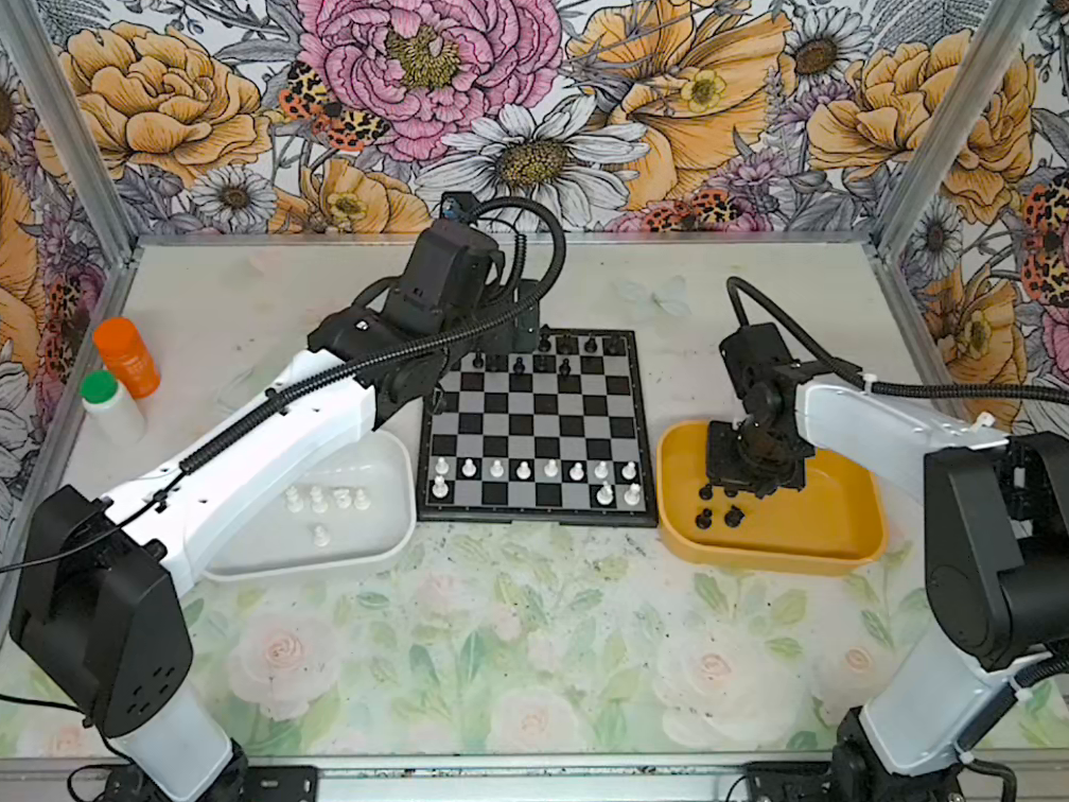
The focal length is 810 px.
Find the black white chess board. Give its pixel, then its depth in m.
(554, 433), 1.003 m
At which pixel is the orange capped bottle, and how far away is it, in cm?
(121, 343), 99.3 cm
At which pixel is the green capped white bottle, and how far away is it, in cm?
(118, 414), 95.1 cm
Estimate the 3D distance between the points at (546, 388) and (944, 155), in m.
0.665
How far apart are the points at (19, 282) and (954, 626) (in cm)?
103.0
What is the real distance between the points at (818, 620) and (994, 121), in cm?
68.2
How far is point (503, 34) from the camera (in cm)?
103.3
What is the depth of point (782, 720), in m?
0.812
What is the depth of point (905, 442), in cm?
57.8
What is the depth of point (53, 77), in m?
1.043
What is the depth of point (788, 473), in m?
0.865
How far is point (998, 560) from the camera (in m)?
0.488
